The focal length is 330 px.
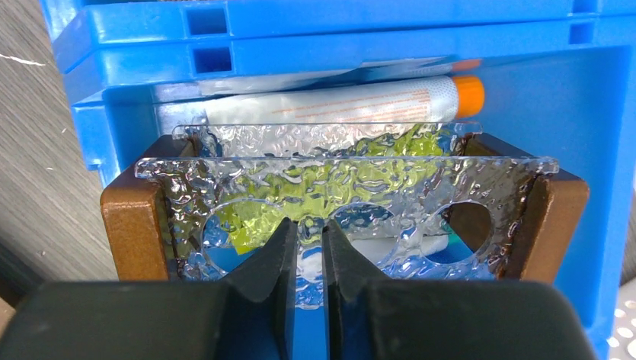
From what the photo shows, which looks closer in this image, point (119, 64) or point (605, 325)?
point (119, 64)

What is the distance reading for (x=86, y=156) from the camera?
14.5cm

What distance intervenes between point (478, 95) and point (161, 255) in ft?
0.580

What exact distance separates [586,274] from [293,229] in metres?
0.153

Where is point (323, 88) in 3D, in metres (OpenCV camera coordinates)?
(0.003, -0.047, 0.170)

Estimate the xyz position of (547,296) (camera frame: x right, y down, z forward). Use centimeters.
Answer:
(2.4, 1.2, 3.4)

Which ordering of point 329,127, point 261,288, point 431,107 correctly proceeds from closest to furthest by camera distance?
point 261,288, point 329,127, point 431,107

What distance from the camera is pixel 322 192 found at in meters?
0.130

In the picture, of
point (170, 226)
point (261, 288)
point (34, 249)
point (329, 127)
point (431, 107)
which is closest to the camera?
point (261, 288)

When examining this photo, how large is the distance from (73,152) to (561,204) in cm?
25.1

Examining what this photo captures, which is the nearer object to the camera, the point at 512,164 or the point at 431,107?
the point at 512,164

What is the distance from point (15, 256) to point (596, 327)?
1.079 feet

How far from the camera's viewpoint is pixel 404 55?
112 millimetres

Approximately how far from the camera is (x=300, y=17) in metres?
0.102

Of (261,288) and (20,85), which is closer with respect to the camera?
(261,288)

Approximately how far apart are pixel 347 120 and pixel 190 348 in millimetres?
148

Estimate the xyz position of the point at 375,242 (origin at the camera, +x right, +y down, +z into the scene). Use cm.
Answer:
(2.5, 2.7, 14.2)

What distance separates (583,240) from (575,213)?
0.156 feet

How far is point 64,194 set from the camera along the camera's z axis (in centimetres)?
19.7

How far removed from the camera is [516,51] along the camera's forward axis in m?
0.121

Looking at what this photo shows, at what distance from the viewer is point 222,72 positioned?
0.099 meters

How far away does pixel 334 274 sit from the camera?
0.083 m

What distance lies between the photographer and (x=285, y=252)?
0.332 ft
